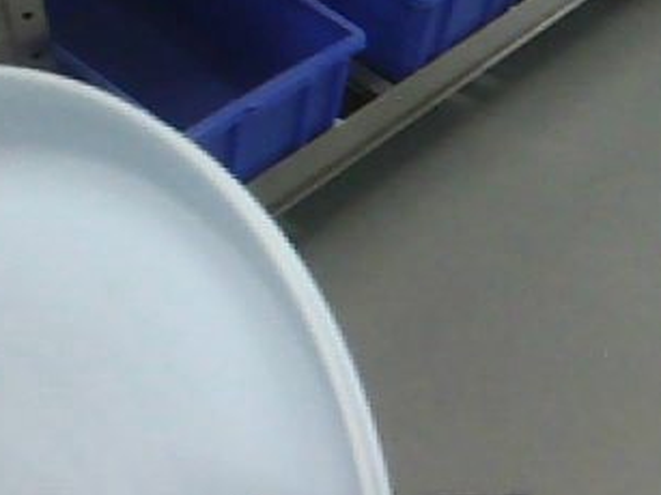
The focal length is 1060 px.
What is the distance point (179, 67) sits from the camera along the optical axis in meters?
1.50

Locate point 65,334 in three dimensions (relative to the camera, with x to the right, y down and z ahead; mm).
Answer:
(-42, 14, 171)

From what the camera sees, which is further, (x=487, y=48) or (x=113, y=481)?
(x=487, y=48)

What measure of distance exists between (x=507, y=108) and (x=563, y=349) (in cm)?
57.0

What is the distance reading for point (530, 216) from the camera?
169.4cm

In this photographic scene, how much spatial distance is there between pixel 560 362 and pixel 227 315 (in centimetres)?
137.8

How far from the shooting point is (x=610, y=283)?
1607 mm

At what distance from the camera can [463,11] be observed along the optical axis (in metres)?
1.53

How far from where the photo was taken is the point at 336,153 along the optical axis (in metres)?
1.59

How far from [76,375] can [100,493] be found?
0.02 metres

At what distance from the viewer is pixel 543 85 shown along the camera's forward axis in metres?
1.97

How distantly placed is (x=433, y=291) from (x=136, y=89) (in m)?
0.51

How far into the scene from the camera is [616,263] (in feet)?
5.39

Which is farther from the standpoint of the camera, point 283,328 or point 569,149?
point 569,149

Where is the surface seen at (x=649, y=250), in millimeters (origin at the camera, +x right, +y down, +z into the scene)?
(510, 5, 1684)

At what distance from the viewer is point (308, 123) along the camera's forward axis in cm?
149.8

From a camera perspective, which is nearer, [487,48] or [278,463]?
[278,463]

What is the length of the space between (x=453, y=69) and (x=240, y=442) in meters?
1.58

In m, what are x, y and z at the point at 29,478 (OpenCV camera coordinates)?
(-0.047, 0.036, 0.168)

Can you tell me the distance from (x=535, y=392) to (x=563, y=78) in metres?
0.77

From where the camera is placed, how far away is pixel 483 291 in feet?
5.17
